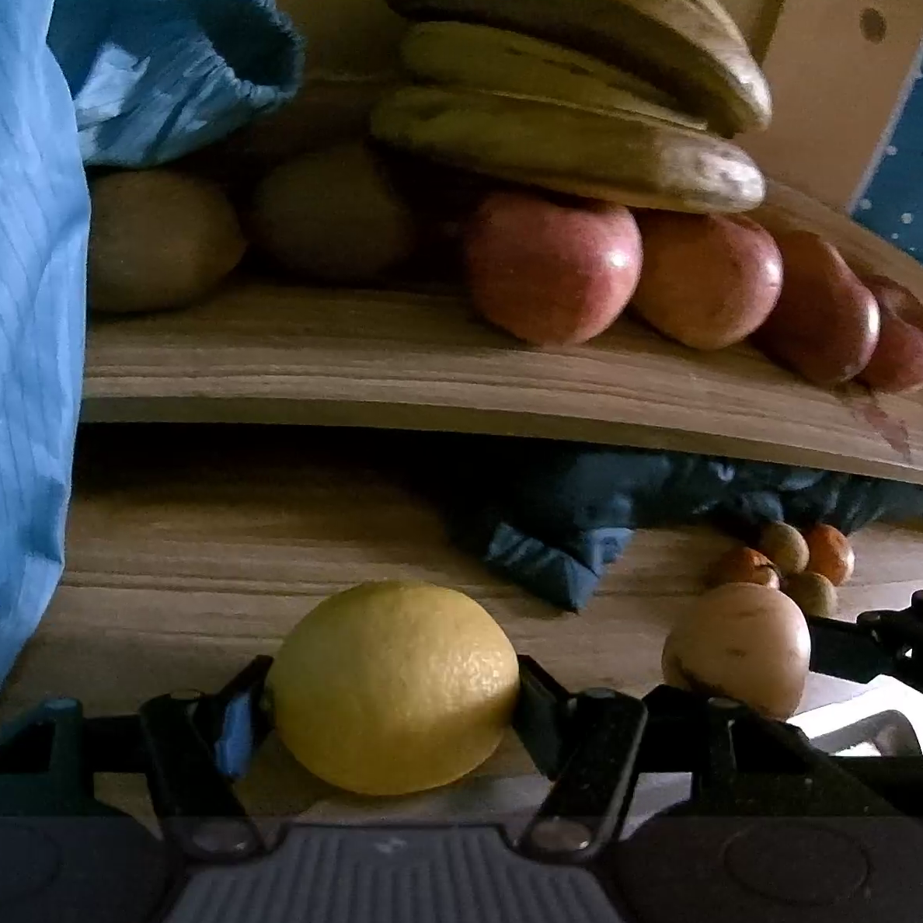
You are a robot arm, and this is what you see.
- Sweeping a ruler's edge top-to-bottom across the picture, which object does it meet first, the small brown round fruit at pixel <781, 541> or the lemon?
- The small brown round fruit
- Turn the picture upside down. Is the small brown round fruit at pixel <781, 541> now to the left or right of the lemon?
- Left
- If you stuck a marker halfway between the small brown round fruit at pixel <781, 541> and the lemon, which side of the marker would the lemon be on, left or right?
- Left
- If the lens is focused on the lemon, should I tell the photographer to turn the focus farther or nearer to sharpen the small brown round fruit at pixel <781, 541>?
- Farther
- If the photo is trimmed a little at a time from the top, which of the small brown round fruit at pixel <781, 541> or the lemon gets cut off first?
- The small brown round fruit
